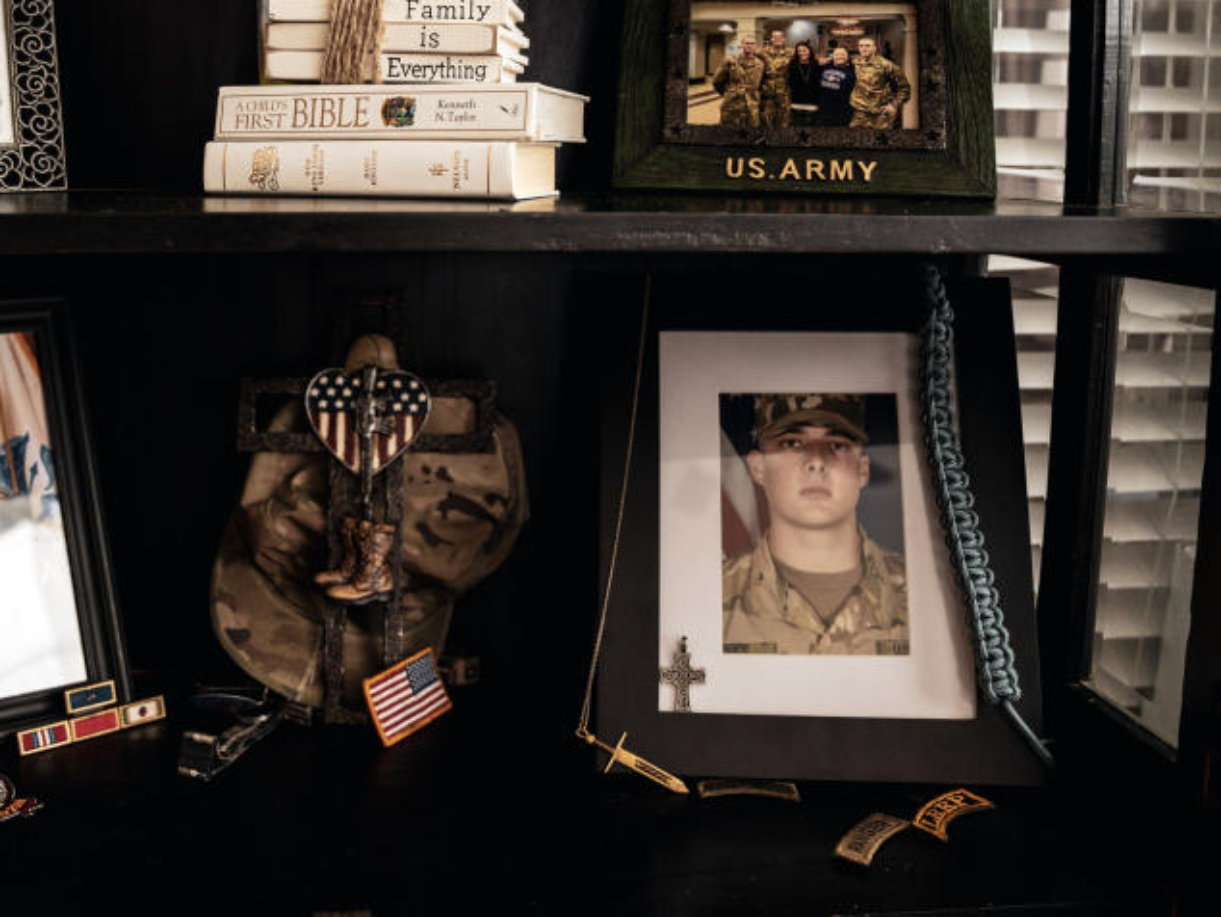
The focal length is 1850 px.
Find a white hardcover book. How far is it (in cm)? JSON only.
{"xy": [403, 114], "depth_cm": 111.4}
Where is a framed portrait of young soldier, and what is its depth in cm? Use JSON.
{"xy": [817, 542], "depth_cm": 118.4}
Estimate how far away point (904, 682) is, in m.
1.164
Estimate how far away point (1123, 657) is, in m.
1.176
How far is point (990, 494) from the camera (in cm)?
118.3
